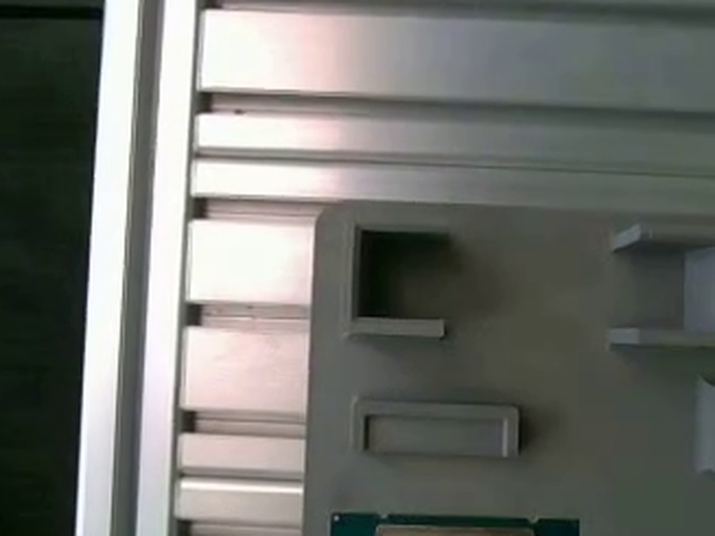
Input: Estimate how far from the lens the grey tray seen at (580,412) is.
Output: 30.8 centimetres
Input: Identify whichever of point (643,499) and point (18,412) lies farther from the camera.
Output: Point (18,412)
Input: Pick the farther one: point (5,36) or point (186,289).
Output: Point (5,36)
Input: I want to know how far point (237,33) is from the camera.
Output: 33.3 centimetres
